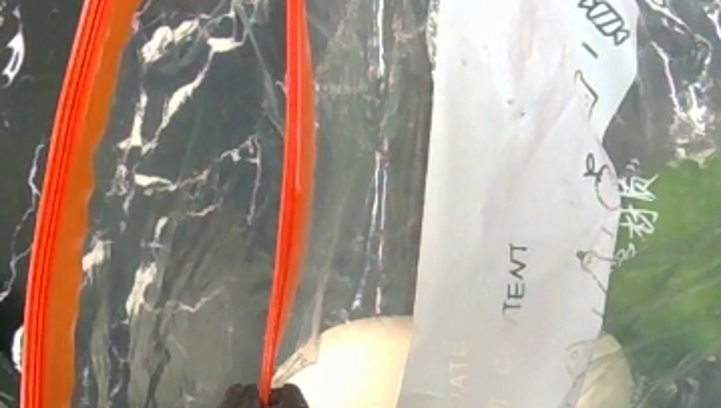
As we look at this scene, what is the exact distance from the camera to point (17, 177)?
448 millimetres

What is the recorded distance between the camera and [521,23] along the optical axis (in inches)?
5.84

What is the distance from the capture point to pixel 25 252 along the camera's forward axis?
446mm

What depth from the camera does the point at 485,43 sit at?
14.3cm

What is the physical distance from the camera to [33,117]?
44.6 cm

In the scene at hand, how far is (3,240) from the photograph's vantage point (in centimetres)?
45.1
